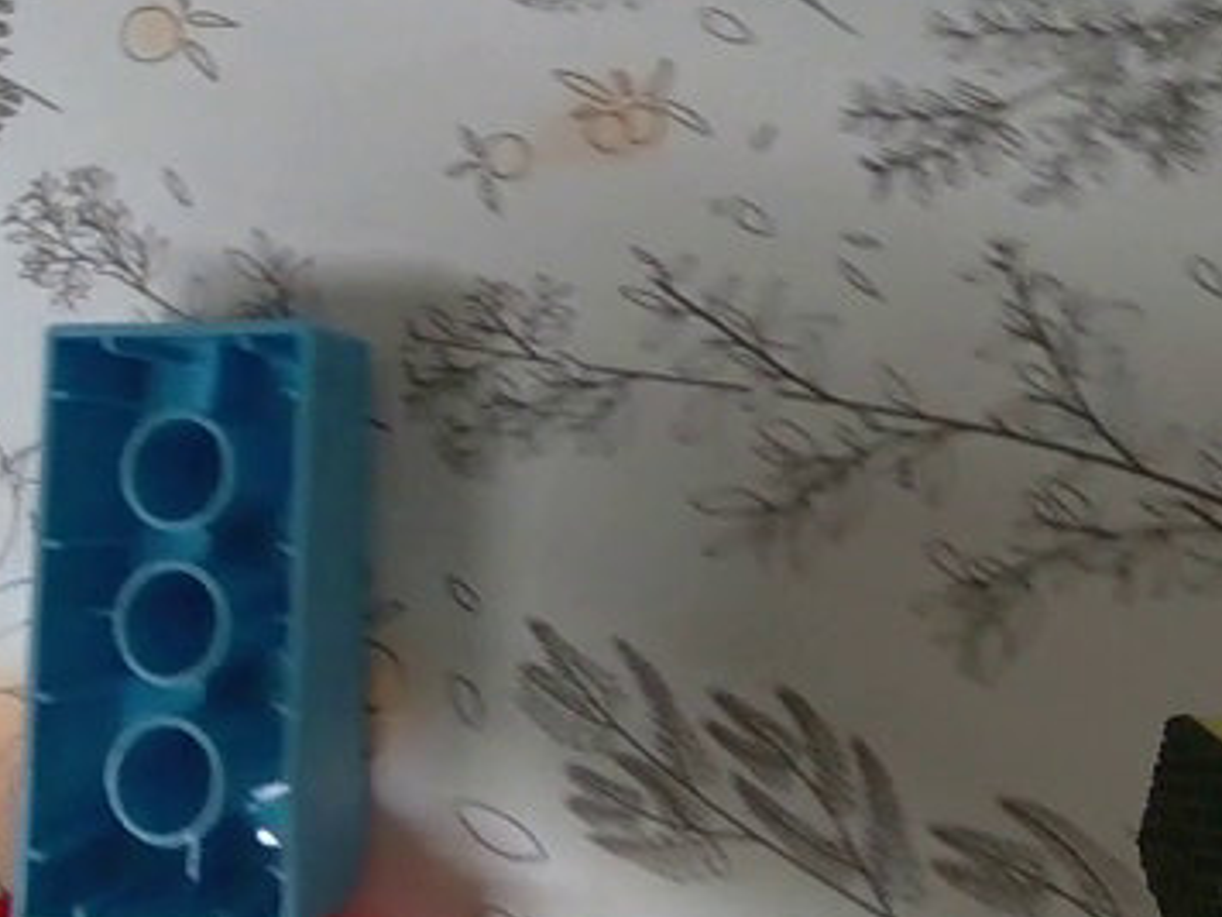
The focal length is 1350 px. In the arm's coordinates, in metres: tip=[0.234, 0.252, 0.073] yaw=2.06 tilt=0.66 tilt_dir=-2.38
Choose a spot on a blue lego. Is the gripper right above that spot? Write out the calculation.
Blue lego: at (197, 753)
Spot straight below the gripper: (671, 697)
Offset right in the image ≈ -0.050 m
Offset up in the image ≈ -0.004 m
Image right, in the arm's axes = (cos(yaw), sin(yaw)) = (cos(2.06), sin(2.06)) = (-0.470, 0.883)
Image up, in the arm's axes = (-sin(yaw), cos(yaw)) = (-0.883, -0.470)
Move = offset right * image right + offset up * image up = -0.050 * (-0.470, 0.883) + (-0.004) * (-0.883, -0.470) = (0.027, -0.042) m
Goal = tip + move = (0.234, 0.252) + (0.027, -0.042) = (0.261, 0.210) m
Distance to move = sqrt(0.027^2 + (-0.042)^2) = 0.050 m
Lined up (within 0.02 m)? 0.050 >= 0.02, so no
